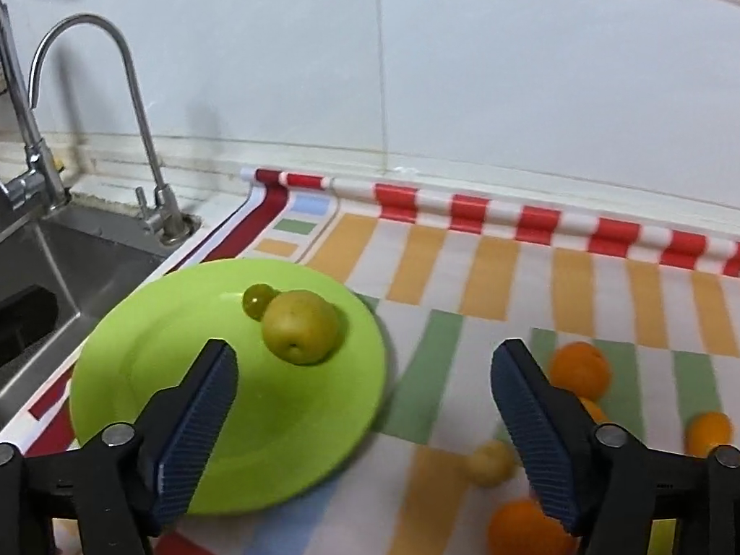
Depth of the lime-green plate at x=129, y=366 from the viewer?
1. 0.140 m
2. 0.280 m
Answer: 2
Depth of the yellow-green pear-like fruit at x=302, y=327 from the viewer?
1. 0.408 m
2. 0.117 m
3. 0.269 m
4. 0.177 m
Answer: 3
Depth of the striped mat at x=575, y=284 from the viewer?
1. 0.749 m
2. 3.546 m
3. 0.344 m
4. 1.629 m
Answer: 3
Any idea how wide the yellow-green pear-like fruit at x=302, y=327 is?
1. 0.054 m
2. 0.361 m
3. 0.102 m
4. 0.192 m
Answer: 1
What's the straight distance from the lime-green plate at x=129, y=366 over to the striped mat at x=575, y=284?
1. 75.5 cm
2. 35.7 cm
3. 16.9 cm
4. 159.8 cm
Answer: 2
